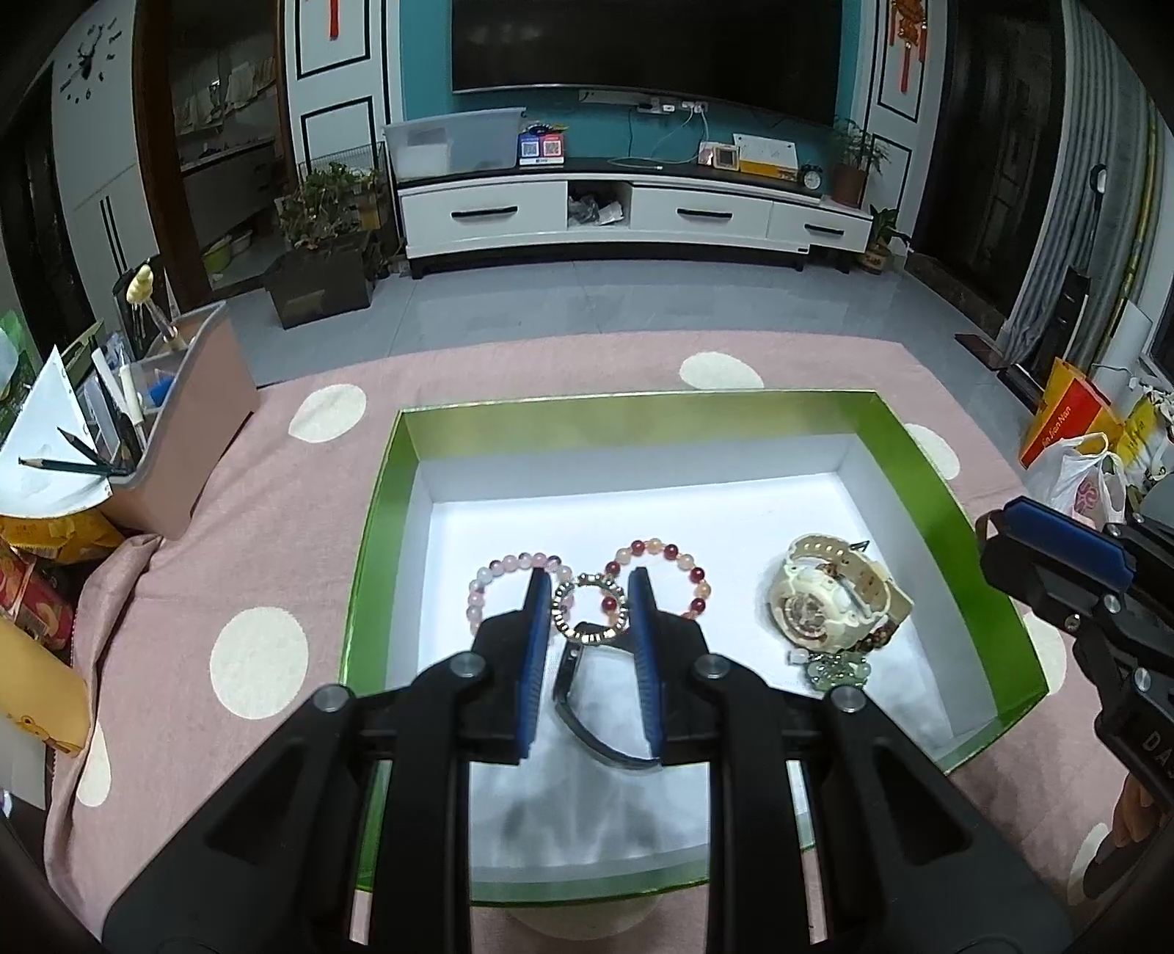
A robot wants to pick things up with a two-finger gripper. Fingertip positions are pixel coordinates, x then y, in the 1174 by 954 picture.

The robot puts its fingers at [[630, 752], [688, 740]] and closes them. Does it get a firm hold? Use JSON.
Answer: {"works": false, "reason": "finger_hits_object"}

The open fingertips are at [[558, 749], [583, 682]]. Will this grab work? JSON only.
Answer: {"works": false, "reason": "finger_hits_object"}

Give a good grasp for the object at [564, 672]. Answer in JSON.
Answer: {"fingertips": [[539, 734], [605, 706]]}

